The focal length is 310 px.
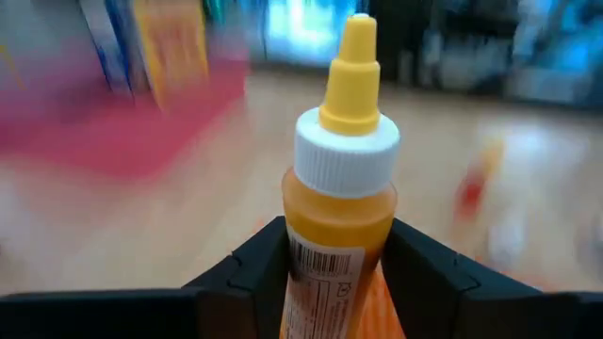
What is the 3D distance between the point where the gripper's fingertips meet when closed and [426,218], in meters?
0.17

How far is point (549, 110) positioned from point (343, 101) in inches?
19.94

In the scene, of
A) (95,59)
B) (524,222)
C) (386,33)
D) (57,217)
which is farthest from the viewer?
(386,33)

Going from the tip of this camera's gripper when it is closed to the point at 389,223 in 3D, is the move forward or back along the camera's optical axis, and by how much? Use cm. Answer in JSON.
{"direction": "back", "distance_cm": 2.4}

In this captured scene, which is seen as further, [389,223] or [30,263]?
[30,263]

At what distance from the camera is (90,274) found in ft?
0.63

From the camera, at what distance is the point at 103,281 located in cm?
18.8

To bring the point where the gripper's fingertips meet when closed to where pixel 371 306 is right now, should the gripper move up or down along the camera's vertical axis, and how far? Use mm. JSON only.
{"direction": "down", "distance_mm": 60}

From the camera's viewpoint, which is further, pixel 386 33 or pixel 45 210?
pixel 386 33

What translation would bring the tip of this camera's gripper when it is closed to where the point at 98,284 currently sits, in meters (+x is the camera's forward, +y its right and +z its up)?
(0.077, -0.137, -0.050)

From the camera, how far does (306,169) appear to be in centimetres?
7.8

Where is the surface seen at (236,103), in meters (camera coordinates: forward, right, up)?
(0.395, -0.087, 0.090)

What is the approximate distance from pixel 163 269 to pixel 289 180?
6.07 inches

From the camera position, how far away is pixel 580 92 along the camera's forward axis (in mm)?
452

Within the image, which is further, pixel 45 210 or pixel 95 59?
pixel 95 59

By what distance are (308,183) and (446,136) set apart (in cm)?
32.9

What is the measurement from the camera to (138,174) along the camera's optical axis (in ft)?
0.88

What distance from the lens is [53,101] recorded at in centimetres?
34.5

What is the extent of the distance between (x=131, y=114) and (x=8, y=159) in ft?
0.38

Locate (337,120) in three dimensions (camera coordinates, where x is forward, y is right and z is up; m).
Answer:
(0.073, 0.008, 0.013)

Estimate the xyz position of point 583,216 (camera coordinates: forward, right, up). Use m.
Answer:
(0.260, 0.241, -0.037)

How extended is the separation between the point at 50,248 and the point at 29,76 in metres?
0.22

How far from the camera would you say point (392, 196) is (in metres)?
0.09

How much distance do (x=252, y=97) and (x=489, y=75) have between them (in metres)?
0.36

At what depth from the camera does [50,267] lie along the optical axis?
7.63 inches

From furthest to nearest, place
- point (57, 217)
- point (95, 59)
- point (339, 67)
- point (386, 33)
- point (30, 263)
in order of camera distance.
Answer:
point (386, 33)
point (95, 59)
point (57, 217)
point (30, 263)
point (339, 67)

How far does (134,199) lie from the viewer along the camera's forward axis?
0.810ft
